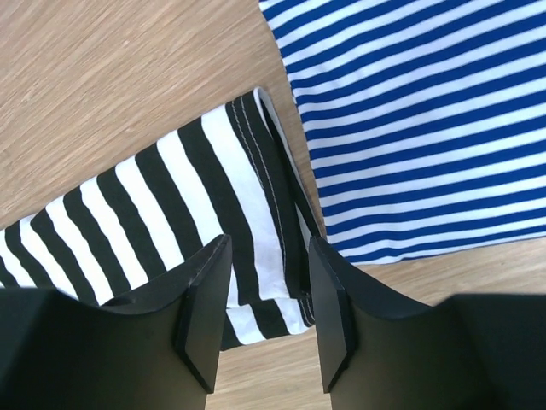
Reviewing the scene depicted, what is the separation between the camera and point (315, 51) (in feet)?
0.531

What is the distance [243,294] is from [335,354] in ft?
0.430

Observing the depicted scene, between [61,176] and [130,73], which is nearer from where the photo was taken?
[130,73]

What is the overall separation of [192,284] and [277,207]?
11.1 centimetres

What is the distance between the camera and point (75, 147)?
0.829 ft

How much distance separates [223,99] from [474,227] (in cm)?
15.7

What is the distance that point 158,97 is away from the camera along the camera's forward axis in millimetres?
223

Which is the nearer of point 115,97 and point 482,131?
point 482,131

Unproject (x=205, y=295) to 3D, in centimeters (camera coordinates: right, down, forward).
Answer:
(-2.0, 2.6, 9.6)

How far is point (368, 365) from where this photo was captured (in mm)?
61

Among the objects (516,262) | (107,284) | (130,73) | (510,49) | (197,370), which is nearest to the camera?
(197,370)

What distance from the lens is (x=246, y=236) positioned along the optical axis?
0.207 meters

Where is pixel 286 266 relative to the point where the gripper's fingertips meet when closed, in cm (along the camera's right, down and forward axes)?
(1.0, 1.8, 4.7)

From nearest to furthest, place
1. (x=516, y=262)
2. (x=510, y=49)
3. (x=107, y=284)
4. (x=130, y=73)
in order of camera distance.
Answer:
(x=510, y=49)
(x=516, y=262)
(x=130, y=73)
(x=107, y=284)

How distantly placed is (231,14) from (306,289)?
0.169 m

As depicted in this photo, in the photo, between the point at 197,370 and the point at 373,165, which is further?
the point at 373,165

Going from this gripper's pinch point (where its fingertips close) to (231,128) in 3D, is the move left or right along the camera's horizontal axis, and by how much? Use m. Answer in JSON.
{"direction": "left", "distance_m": 0.022}

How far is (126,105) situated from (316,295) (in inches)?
7.53

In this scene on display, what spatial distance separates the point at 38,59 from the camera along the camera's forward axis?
0.813 feet

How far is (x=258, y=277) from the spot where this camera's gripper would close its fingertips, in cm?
6.0

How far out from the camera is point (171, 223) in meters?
0.229

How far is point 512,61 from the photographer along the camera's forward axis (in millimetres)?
135

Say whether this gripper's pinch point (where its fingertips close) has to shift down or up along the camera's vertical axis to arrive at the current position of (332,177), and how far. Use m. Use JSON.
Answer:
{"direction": "up", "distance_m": 0.032}

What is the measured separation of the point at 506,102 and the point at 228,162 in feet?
0.461

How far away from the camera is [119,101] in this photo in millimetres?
233

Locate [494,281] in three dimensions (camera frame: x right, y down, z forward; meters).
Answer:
(0.121, 0.042, 0.181)

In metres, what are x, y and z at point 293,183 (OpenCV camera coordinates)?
(0.011, -0.013, 0.198)
